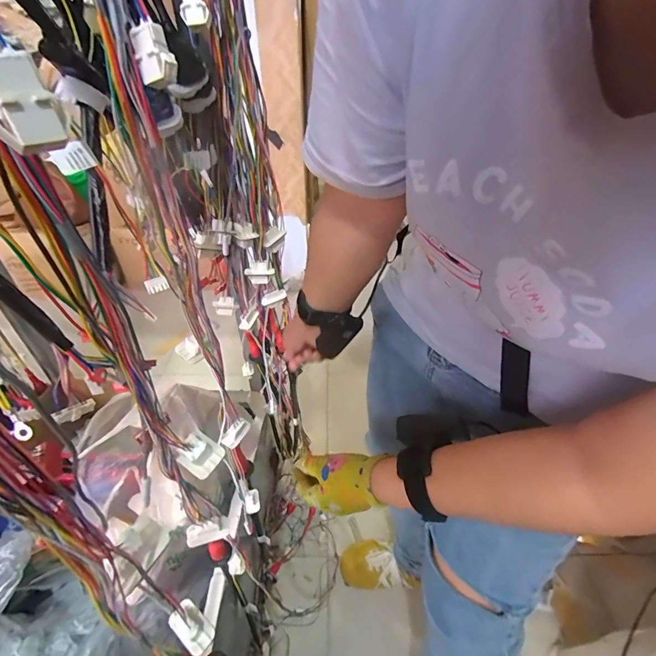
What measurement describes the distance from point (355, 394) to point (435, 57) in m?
1.047

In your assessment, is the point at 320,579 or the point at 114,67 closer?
the point at 114,67

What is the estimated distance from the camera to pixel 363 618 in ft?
2.567

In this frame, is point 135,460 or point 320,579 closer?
point 135,460

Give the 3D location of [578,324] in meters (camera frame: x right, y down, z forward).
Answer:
(0.150, -0.002, 0.219)

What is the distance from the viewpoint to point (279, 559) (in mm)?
861

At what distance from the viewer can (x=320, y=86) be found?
0.868 feet

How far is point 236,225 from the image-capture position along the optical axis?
50.0cm

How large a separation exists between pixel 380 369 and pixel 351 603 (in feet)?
1.995

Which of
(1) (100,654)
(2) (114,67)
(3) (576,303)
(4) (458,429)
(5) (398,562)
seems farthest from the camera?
(5) (398,562)

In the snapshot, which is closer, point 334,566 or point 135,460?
point 135,460

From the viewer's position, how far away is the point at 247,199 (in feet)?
1.624

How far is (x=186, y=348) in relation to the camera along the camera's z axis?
0.395 meters

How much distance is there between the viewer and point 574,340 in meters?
0.225

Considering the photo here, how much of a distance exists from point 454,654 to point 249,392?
0.563m

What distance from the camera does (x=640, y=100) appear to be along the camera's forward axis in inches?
6.12

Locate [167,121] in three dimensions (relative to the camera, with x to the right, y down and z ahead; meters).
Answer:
(-0.155, -0.199, 0.356)

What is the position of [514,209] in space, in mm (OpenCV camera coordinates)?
(107, -67, 209)

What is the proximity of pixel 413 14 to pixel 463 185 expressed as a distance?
0.287ft

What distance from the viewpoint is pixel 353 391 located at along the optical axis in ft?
3.839

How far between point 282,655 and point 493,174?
3.026ft

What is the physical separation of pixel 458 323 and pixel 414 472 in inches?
6.34

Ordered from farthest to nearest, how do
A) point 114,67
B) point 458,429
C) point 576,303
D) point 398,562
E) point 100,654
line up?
point 398,562, point 100,654, point 458,429, point 114,67, point 576,303
